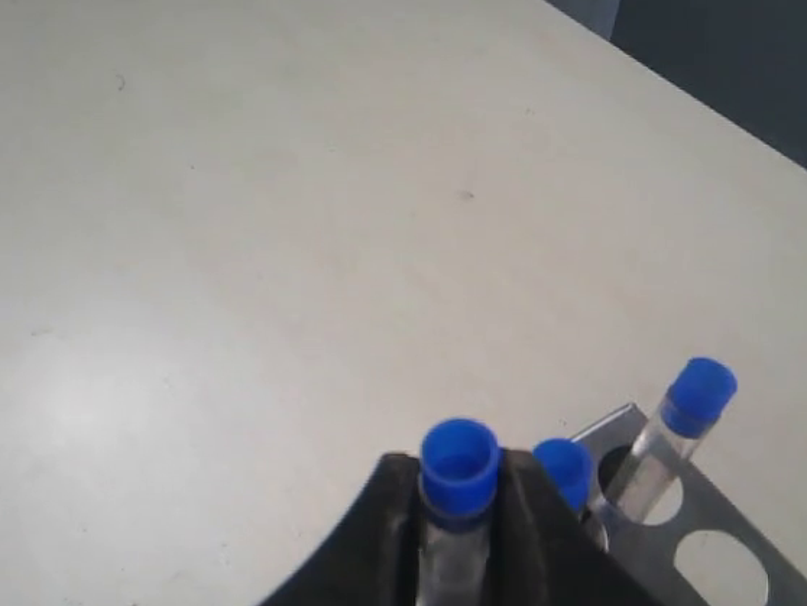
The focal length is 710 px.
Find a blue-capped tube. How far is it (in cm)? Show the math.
Pixel: (692, 407)
Endpoints: (649, 422), (692, 454)
Size in the image = √((692 - 649)² + (454 - 422)²) = 54 px
Actual size ≈ 1.2 cm
Distance = focal length · actual size / size in the image = 710 · 1.2 / 54 = 15.8 cm
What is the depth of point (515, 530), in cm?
9.2
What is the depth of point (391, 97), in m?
0.434
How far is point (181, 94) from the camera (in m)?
0.413
